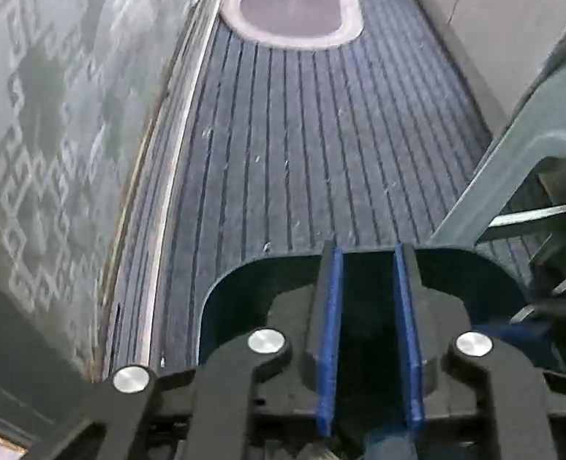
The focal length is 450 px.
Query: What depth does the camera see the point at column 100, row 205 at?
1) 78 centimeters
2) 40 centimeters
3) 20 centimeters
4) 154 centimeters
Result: 2
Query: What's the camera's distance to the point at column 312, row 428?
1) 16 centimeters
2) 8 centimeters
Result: 2
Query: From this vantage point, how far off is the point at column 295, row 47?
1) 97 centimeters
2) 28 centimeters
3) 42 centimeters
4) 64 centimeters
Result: 1
